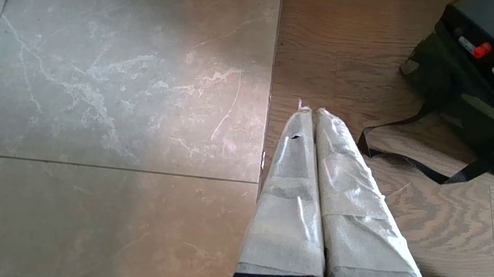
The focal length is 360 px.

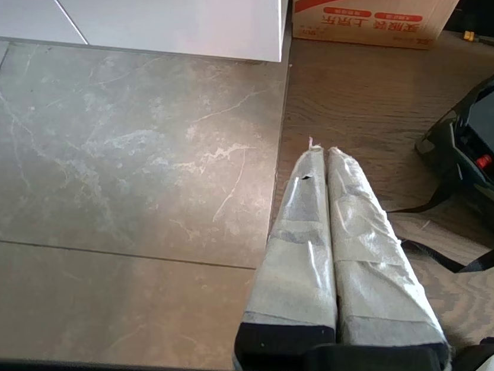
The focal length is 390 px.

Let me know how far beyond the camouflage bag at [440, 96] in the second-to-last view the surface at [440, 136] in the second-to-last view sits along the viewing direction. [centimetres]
8.9 cm
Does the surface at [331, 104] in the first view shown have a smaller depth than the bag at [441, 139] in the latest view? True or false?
False
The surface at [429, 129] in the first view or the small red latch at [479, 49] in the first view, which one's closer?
The small red latch at [479, 49] in the first view
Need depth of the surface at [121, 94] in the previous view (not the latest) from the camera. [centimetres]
74.6 cm
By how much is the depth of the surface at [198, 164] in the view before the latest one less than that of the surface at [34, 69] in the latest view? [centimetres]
15.7 cm
